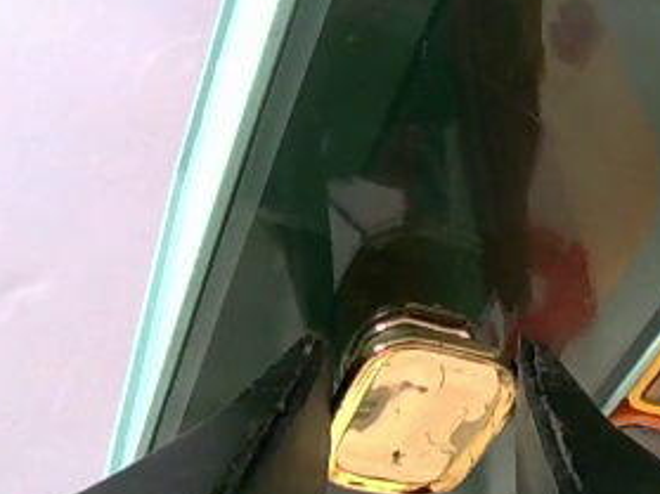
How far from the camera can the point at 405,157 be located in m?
0.129

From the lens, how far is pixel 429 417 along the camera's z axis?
140mm

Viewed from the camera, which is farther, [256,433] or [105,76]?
[105,76]

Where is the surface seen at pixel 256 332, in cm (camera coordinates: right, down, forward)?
(-1.1, 1.4, 15.0)

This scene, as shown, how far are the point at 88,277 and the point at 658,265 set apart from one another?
19.68 inches

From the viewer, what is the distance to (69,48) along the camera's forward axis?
0.518 m

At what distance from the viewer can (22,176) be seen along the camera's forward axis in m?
0.560

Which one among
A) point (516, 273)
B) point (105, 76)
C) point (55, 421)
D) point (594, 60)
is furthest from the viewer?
point (55, 421)

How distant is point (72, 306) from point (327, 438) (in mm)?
512

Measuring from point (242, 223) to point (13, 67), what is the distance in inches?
16.85

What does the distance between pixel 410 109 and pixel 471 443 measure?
0.175 ft

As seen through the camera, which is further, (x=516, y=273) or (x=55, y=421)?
(x=55, y=421)

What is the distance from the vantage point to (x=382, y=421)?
0.460 feet

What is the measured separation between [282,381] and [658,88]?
0.064 metres

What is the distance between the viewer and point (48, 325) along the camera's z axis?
61.9cm

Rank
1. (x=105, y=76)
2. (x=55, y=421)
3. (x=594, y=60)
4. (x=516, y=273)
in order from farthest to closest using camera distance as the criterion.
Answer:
(x=55, y=421), (x=105, y=76), (x=516, y=273), (x=594, y=60)

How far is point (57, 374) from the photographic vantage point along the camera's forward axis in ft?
2.112

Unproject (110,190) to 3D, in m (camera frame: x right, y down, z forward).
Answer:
(-0.126, -0.033, 0.565)

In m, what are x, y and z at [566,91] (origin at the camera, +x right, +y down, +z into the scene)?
(0.032, -0.021, 0.122)

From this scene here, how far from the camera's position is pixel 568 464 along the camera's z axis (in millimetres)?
91

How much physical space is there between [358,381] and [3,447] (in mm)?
602

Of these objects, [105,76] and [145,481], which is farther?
[105,76]

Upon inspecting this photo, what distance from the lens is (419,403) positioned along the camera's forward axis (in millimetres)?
138
